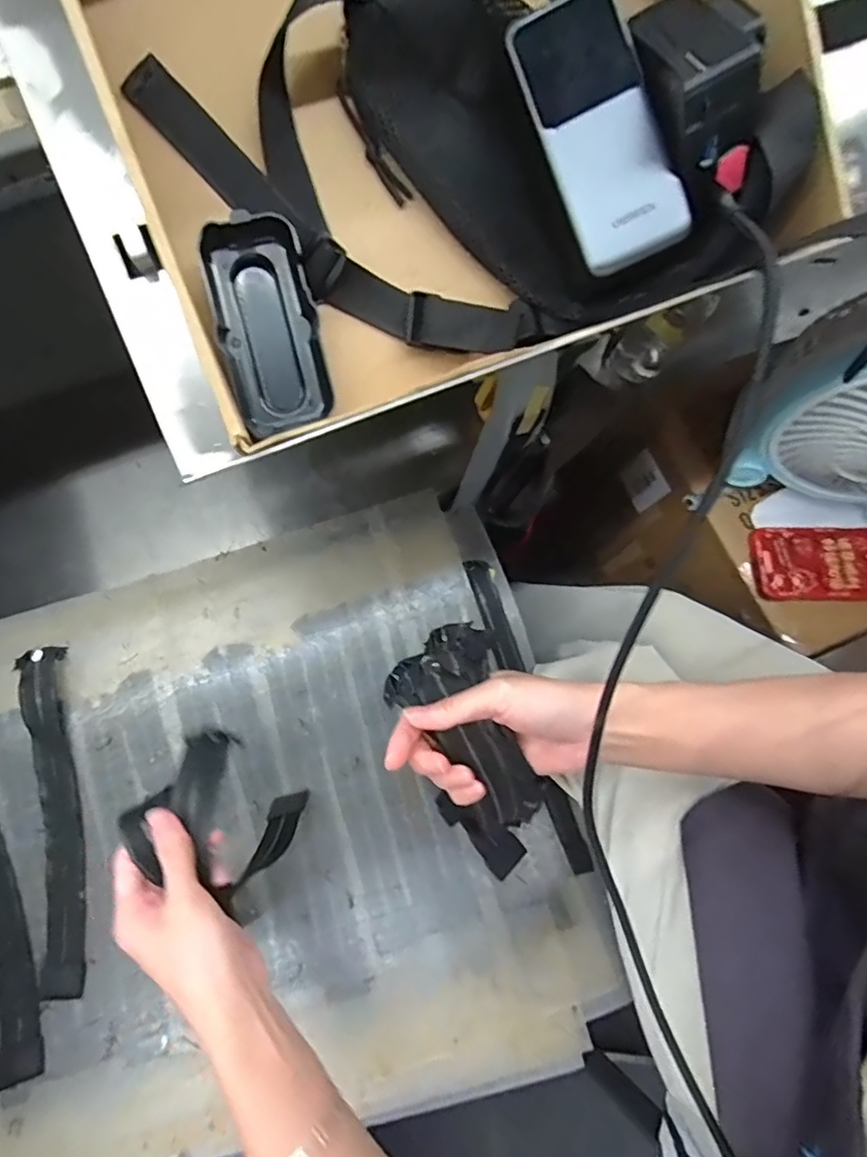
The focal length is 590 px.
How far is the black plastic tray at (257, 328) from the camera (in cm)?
31.9
